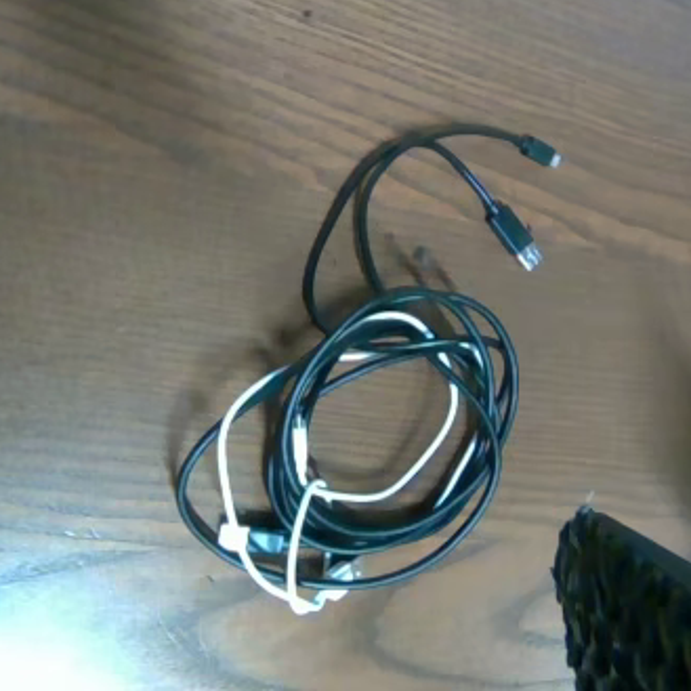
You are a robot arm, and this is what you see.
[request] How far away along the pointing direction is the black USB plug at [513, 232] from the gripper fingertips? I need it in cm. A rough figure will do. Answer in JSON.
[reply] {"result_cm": 31}
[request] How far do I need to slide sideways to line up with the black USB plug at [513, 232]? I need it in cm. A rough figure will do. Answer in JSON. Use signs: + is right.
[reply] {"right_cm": 15}
